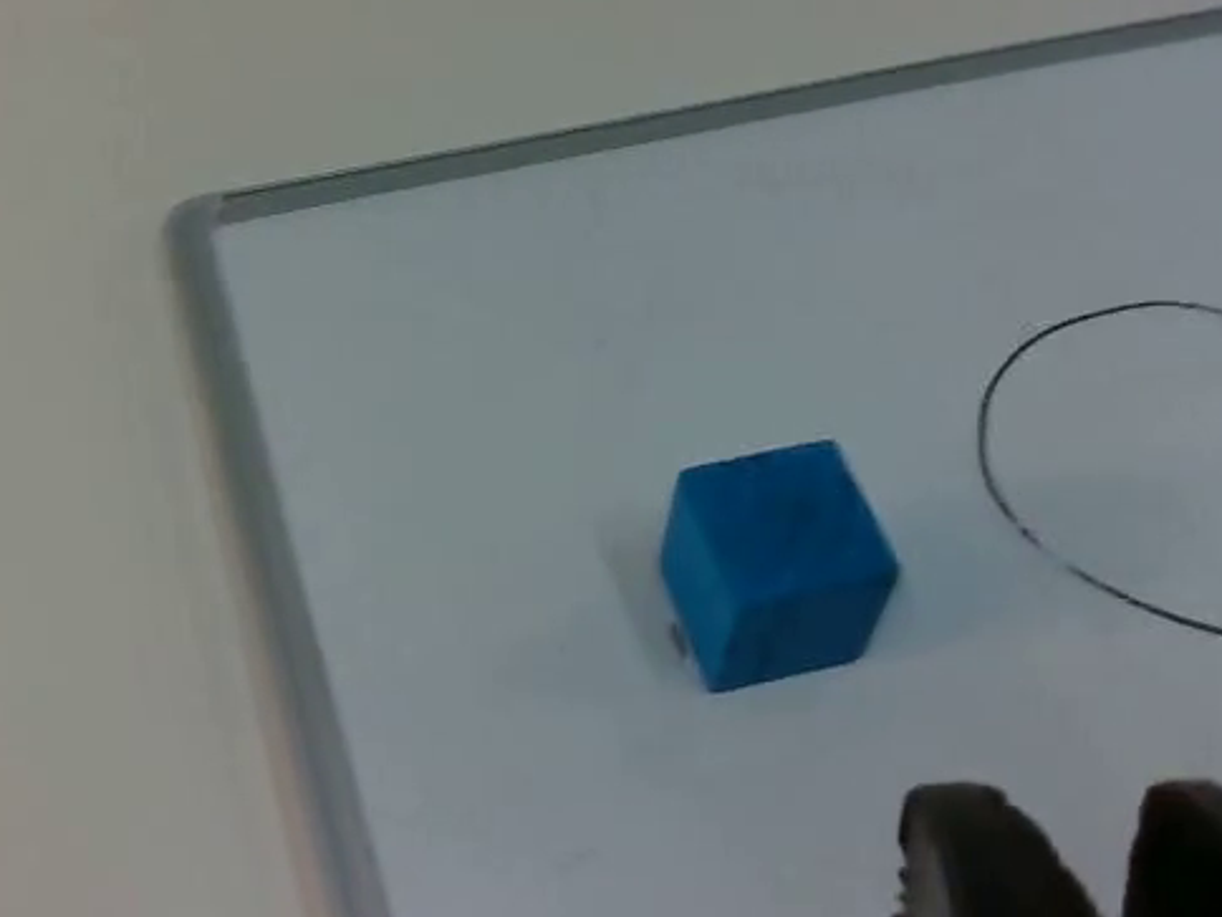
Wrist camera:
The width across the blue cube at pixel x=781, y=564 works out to 2.6 in.
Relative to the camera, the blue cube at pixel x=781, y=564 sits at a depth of 16.8 in.
